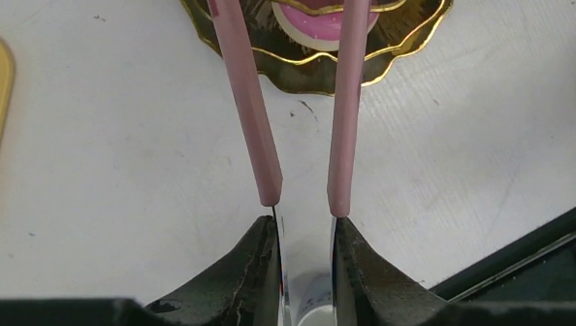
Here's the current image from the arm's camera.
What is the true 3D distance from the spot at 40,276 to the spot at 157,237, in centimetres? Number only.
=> 14
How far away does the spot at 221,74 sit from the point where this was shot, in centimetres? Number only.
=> 41
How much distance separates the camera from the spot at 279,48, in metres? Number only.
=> 0.27
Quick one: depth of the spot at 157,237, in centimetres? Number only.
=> 45
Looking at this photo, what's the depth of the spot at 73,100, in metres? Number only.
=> 0.43
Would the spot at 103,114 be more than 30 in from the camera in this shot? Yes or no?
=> no
